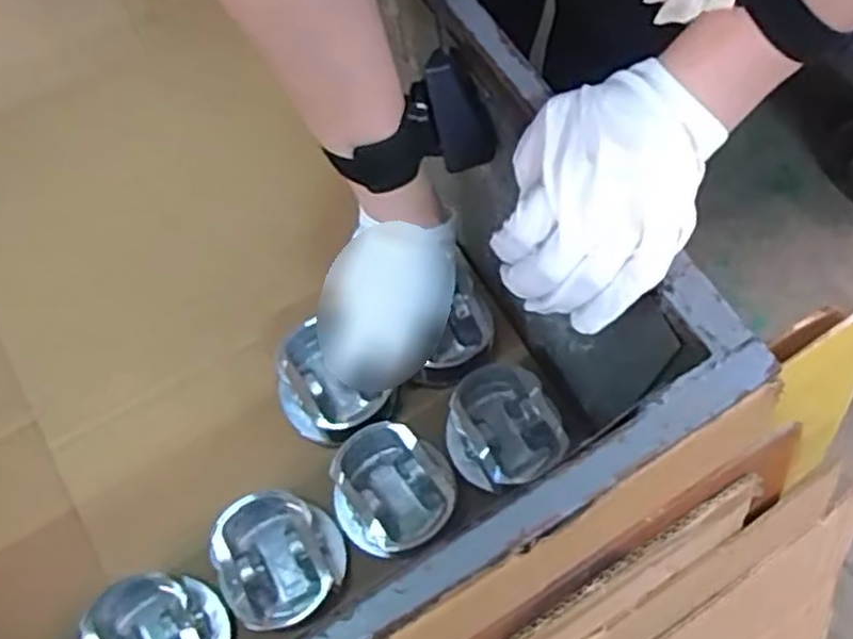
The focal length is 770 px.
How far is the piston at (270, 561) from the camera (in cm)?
56.5
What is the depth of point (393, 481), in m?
0.552
